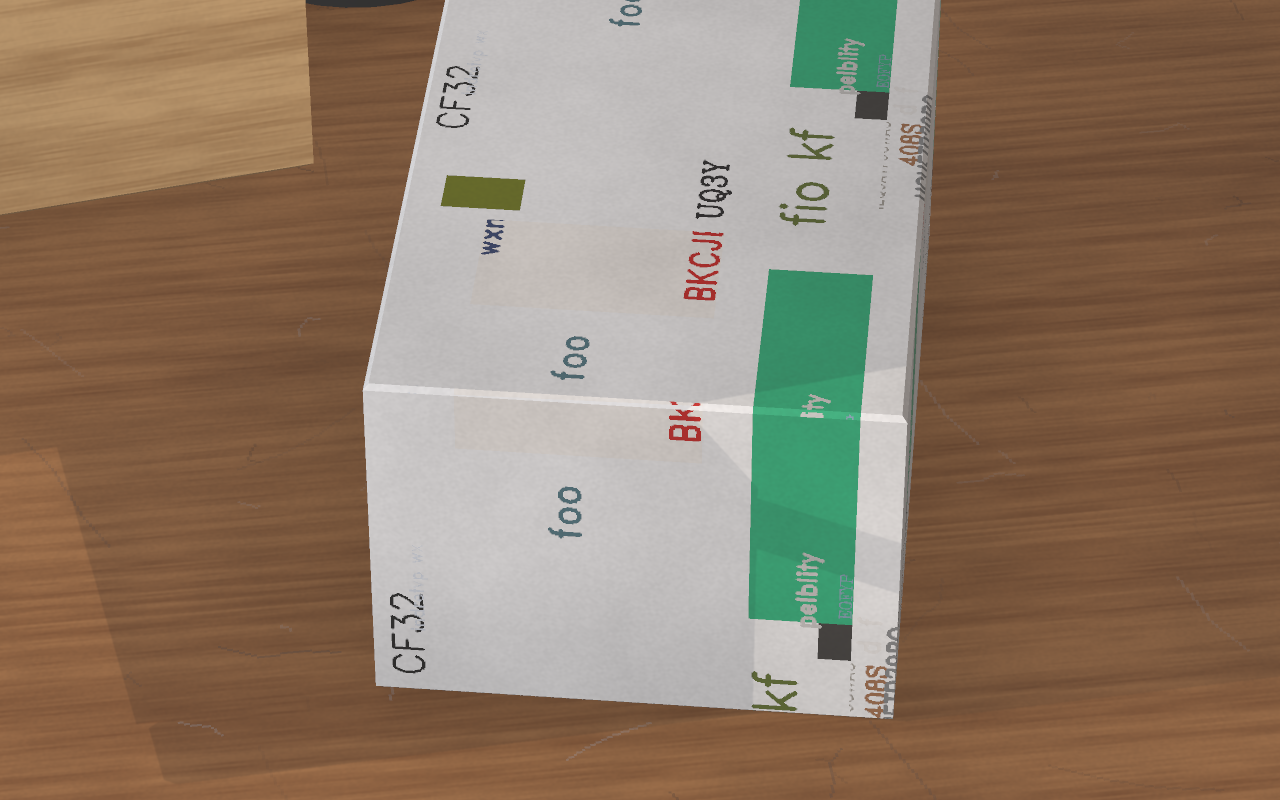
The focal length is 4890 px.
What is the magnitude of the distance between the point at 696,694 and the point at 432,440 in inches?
2.51

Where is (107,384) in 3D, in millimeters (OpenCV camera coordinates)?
(-91, -3, 832)

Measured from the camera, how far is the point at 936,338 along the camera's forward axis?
0.842 m

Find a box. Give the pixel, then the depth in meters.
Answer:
(655, 354), 0.740 meters

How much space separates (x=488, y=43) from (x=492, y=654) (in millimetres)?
104

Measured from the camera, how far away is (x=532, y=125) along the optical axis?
785 millimetres

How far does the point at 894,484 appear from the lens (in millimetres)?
737

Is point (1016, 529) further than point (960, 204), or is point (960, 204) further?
point (960, 204)

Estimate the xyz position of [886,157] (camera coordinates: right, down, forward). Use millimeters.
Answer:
(39, -39, 778)

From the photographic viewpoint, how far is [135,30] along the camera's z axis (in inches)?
27.35

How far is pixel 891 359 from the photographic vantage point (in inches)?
29.11

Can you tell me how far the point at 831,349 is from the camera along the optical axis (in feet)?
2.432

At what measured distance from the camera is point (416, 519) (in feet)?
2.462

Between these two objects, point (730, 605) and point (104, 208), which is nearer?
point (730, 605)

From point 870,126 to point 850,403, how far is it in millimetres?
70

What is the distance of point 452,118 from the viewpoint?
78.6cm

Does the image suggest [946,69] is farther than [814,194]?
Yes

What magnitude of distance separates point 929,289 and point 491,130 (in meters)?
0.104
